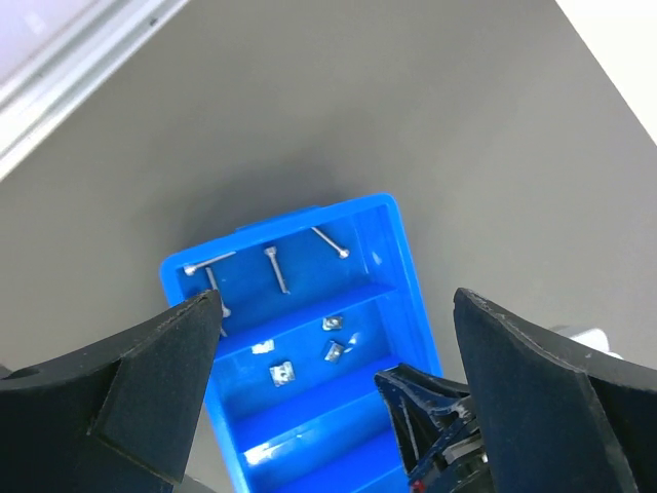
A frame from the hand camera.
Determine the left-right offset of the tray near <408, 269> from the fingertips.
Right by 0.063 m
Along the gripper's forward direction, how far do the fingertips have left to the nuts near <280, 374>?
0.075 m
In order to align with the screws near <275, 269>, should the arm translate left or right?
Left
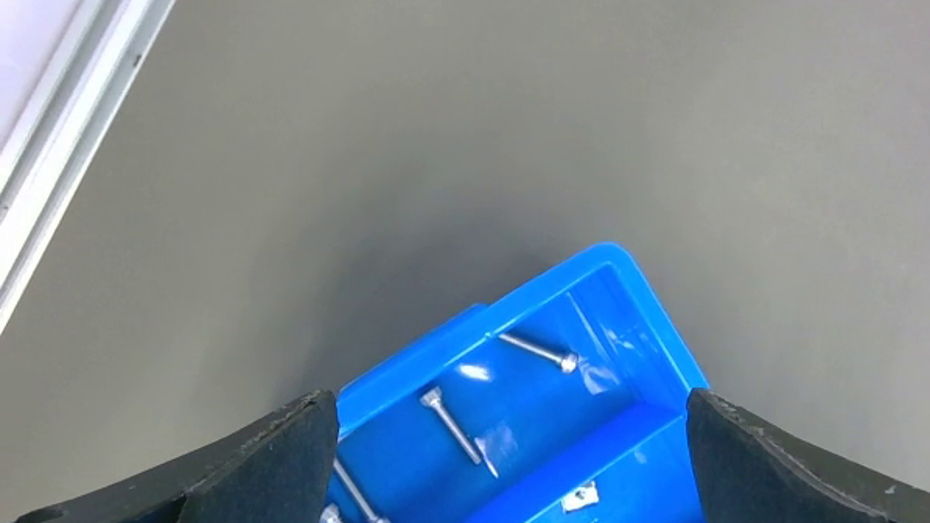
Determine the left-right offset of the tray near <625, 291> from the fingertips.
Right by 0.050 m
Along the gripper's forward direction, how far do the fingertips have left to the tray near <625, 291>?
0.099 m
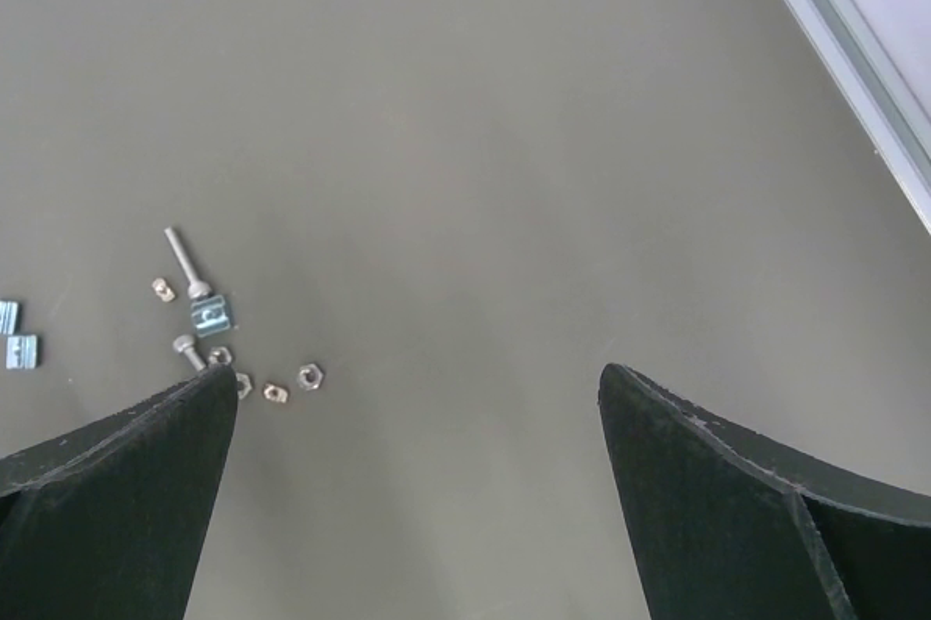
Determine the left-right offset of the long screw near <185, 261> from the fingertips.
Left by 0.138 m
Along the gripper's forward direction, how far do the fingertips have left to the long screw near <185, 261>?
0.161 m
